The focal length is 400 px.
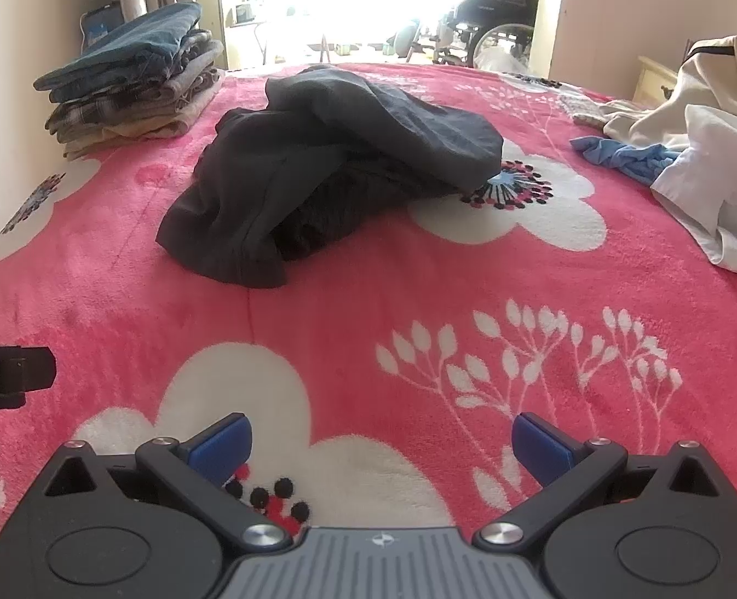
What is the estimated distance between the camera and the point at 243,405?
0.222m

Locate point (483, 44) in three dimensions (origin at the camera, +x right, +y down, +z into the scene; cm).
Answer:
(51.1, -117.8, 152.0)

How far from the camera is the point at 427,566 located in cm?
4.8

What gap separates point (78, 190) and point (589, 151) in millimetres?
660

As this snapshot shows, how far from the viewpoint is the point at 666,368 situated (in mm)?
226

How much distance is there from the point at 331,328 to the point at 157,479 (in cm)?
19.6

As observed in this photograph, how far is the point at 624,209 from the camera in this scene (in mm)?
374

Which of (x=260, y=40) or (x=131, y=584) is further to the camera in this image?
(x=260, y=40)

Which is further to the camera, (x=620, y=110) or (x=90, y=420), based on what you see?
(x=620, y=110)

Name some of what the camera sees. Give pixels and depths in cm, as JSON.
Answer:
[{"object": "wheelchair", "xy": [496, 15], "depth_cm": 140.5}]

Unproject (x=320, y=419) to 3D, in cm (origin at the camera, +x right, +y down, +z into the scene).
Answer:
(-2.7, 6.8, 21.9)

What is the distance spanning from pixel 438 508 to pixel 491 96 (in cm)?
62.4

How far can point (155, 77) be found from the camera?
417 millimetres

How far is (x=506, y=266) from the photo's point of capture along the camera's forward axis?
30.3 cm

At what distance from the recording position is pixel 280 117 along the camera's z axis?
0.292 metres

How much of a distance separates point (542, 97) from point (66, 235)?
2.461ft

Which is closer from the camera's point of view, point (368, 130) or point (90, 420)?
point (90, 420)

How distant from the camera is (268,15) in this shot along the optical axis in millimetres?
1626
